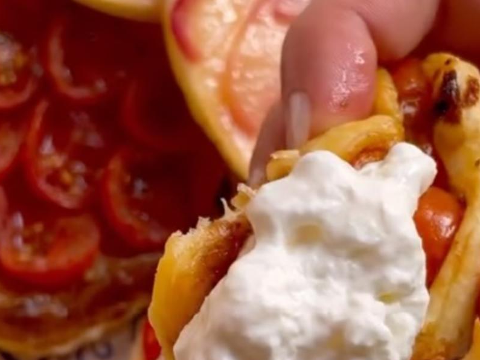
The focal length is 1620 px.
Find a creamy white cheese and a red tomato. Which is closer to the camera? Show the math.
Creamy white cheese: pixel (296, 357), depth ≈ 21.7 cm
Red tomato: pixel (66, 154), depth ≈ 38.6 cm
Compare the depths: 21.7 < 38.6
Closer to the camera: creamy white cheese
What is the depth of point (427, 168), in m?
0.231
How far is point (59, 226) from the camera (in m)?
0.384
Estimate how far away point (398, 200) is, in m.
0.223
